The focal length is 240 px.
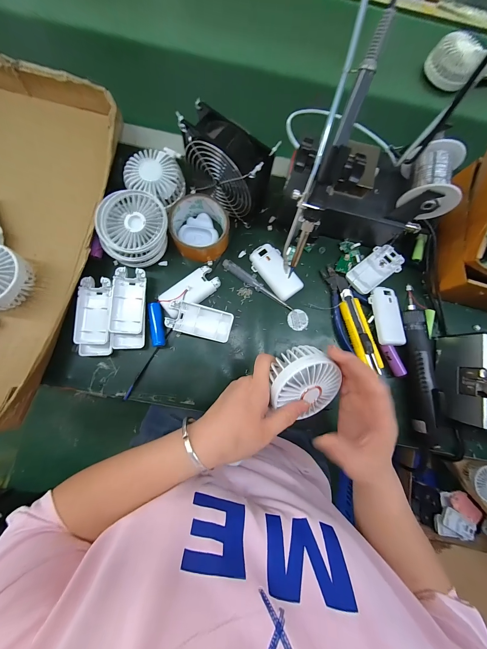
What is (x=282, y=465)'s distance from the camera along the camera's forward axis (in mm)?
420

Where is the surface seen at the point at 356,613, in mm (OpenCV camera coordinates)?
(90, 230, 192)

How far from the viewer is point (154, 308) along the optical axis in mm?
357

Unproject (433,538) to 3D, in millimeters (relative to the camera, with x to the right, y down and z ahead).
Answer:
(489, 552, 623)

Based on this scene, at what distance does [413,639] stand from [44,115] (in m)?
0.805

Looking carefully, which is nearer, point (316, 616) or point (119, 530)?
point (316, 616)

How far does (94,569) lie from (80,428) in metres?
0.998

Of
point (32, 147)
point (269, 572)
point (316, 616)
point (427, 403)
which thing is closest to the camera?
point (316, 616)

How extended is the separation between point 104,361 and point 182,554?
0.854ft

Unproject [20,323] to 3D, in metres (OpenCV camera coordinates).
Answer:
(-0.325, -0.001, 0.353)

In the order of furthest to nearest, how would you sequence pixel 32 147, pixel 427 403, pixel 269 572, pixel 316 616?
pixel 32 147 > pixel 427 403 > pixel 269 572 > pixel 316 616

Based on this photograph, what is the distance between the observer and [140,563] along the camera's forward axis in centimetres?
19.0

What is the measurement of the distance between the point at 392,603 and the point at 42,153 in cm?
75.0

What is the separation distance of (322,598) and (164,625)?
0.125 metres

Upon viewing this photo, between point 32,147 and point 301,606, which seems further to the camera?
point 32,147

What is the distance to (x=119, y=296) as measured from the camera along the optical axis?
35.0 cm

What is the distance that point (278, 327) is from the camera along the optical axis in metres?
0.381

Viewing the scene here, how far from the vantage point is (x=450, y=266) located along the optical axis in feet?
1.198

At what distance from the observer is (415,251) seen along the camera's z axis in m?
0.402

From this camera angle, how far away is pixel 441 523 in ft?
2.094

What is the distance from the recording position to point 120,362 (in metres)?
0.360

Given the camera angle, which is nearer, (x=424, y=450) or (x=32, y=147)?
(x=424, y=450)

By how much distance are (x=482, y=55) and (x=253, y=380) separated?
712mm
